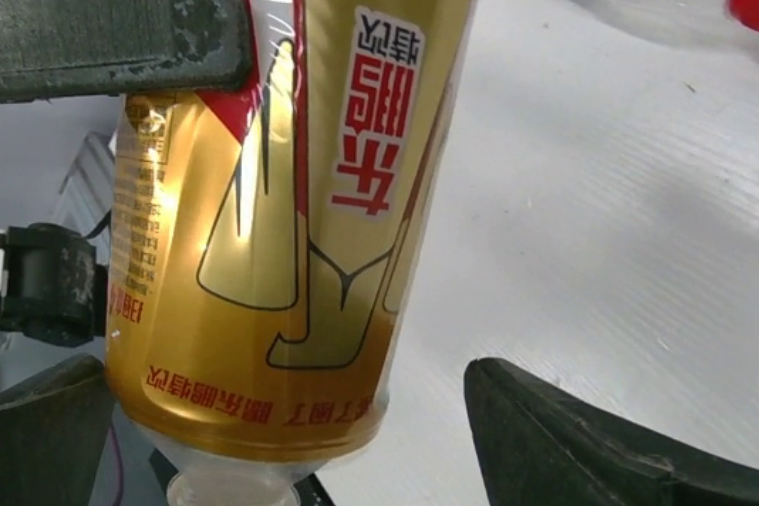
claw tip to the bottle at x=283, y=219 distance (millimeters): 54
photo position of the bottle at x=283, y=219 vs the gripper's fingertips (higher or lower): higher
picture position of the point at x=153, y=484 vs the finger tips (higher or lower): lower
